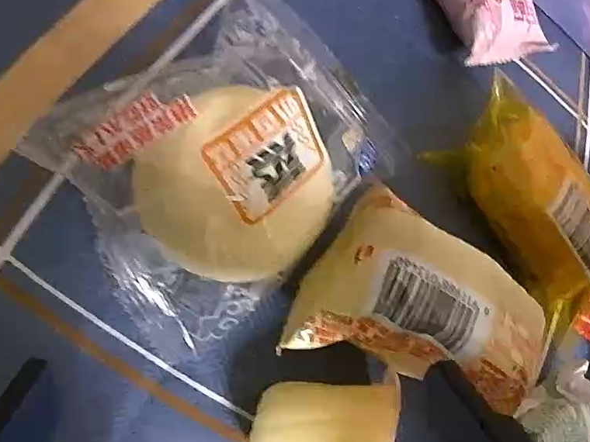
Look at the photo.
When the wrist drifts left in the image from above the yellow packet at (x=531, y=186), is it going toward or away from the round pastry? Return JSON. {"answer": "toward"}
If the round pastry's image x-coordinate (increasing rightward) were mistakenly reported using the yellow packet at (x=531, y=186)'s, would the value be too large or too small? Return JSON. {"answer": "too large"}
